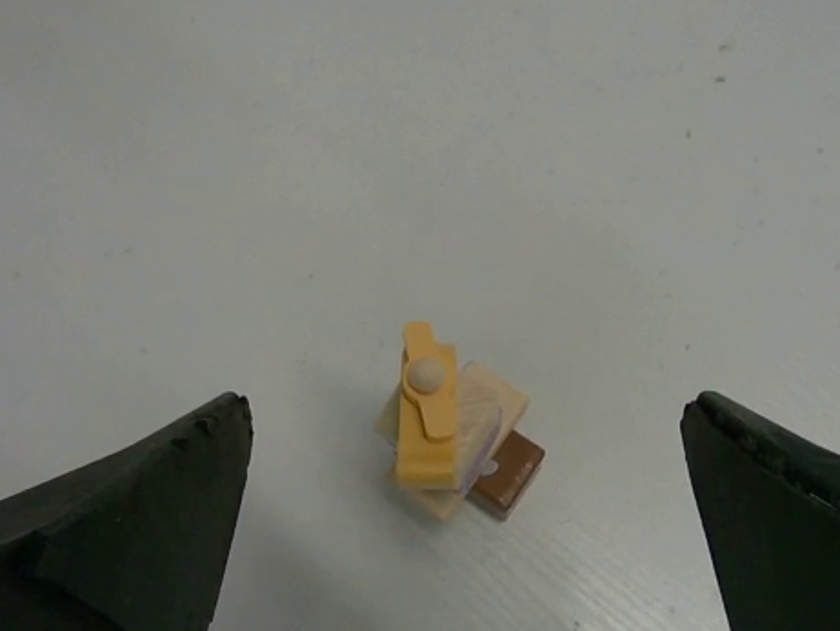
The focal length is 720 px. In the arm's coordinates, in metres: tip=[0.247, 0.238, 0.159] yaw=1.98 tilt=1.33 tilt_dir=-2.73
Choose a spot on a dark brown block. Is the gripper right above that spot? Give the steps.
Dark brown block: at (510, 471)
Spot straight below the gripper: (480, 544)
Offset right in the image ≈ 0.012 m
Offset up in the image ≈ 0.023 m
Image right, in the arm's axes = (cos(yaw), sin(yaw)) = (cos(1.98), sin(1.98)) = (-0.398, 0.917)
Image up, in the arm's axes = (-sin(yaw), cos(yaw)) = (-0.917, -0.398)
Move = offset right · image right + offset up · image up = 0.012 · (-0.398, 0.917) + 0.023 · (-0.917, -0.398) = (-0.026, 0.002) m
New position = tip + move = (0.247, 0.238) + (-0.026, 0.002) = (0.221, 0.240) m
Length of the move = √((-0.026)² + 0.002²) = 0.026 m
Lined up (within 0.02 m)? 0.026 ≥ 0.02, so no
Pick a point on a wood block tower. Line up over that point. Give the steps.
Wood block tower: at (446, 435)
Spot straight below the gripper: (480, 544)
Offset right in the image ≈ -0.006 m
Offset up in the image ≈ 0.006 m
Image right, in the arm's axes = (cos(yaw), sin(yaw)) = (cos(1.98), sin(1.98)) = (-0.398, 0.917)
Image up, in the arm's axes = (-sin(yaw), cos(yaw)) = (-0.917, -0.398)
Move = offset right · image right + offset up · image up = -0.006 · (-0.398, 0.917) + 0.006 · (-0.917, -0.398) = (-0.003, -0.008) m
New position = tip + move = (0.247, 0.238) + (-0.003, -0.008) = (0.244, 0.230) m
Length of the move = √((-0.003)² + (-0.008)²) = 0.009 m
Already lined up (within 0.02 m)? 0.009 < 0.02, so yes
